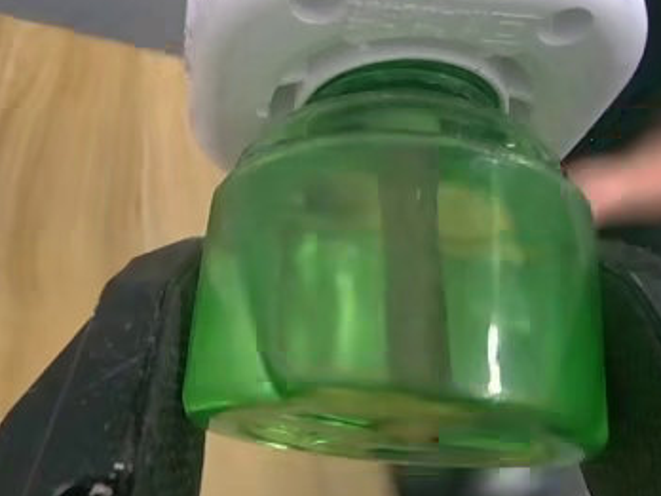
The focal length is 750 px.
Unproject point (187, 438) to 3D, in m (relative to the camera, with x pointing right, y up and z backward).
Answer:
(-0.014, -0.018, -0.075)

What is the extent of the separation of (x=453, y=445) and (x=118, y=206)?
319 millimetres

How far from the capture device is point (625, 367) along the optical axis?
0.073m

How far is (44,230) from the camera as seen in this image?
33.9 cm

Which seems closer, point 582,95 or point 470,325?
point 470,325

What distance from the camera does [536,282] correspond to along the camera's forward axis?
0.071 metres

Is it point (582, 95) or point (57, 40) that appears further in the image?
point (57, 40)

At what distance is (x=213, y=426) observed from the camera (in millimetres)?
75

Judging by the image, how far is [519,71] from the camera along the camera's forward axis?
0.281ft

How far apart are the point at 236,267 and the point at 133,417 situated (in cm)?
1.7

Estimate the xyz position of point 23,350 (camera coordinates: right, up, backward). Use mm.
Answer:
(-119, -39, -291)

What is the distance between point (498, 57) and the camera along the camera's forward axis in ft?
0.274

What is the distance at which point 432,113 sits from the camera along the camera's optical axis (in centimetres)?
7.4

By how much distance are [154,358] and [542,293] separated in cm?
3.6

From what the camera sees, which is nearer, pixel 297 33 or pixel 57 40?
pixel 297 33

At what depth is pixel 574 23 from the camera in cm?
8.2

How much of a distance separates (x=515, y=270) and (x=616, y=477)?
0.024 meters
